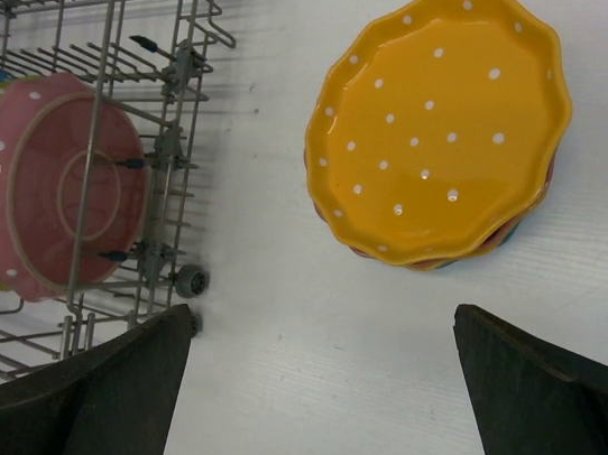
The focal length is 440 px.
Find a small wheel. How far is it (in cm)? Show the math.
Pixel: (192, 278)
Endpoints: (175, 281), (208, 281)
Apparent span = 208 - 175 = 33 px
True span ≈ 3.4 cm
Depth = focal length * true span / apparent span = 440 * 3.4 / 33 = 45.3 cm
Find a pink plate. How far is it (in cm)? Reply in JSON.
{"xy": [27, 149], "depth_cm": 31.1}
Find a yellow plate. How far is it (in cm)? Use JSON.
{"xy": [441, 118], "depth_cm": 30.5}
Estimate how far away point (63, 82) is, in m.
0.343
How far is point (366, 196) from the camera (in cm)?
33.2
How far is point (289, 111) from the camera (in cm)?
43.6
